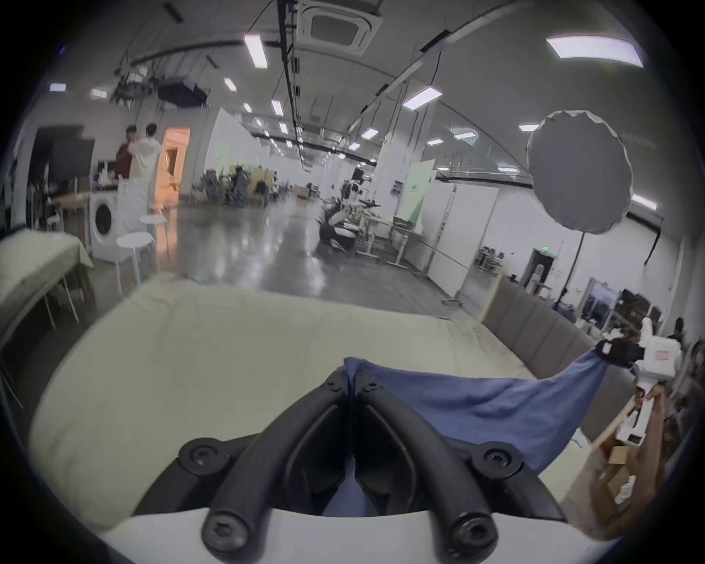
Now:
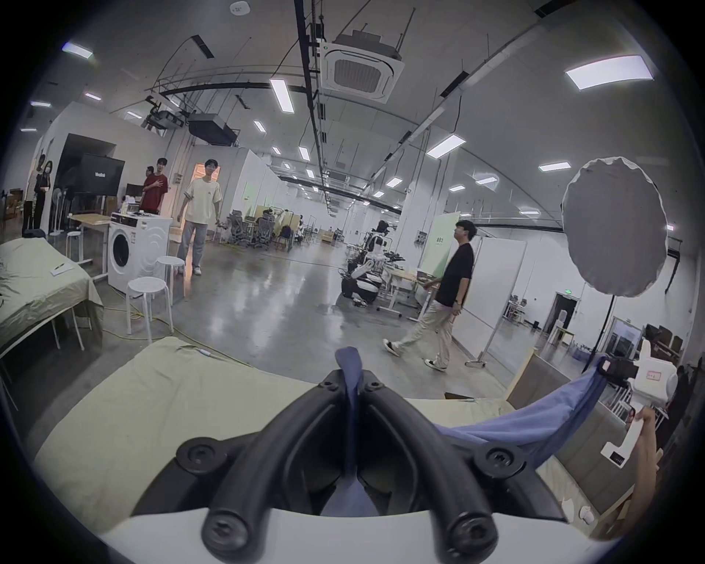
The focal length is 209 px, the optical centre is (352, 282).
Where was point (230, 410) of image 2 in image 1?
[224, 318]
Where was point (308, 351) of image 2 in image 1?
[291, 290]
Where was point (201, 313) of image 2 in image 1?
[185, 266]
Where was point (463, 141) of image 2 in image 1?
[440, 94]
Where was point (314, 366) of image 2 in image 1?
[300, 301]
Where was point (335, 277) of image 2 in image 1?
[312, 227]
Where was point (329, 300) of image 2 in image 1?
[308, 247]
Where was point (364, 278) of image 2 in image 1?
[341, 225]
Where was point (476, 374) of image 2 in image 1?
[453, 312]
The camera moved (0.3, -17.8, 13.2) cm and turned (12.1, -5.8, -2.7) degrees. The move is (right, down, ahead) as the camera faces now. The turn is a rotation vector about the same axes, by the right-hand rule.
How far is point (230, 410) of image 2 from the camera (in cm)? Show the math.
In image 1: (224, 318)
Lens distortion: too large to triangulate
Depth ≈ 54.1 cm
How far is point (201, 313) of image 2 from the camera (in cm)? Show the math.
In image 1: (185, 266)
Lens distortion: too large to triangulate
Depth ≈ 184.2 cm
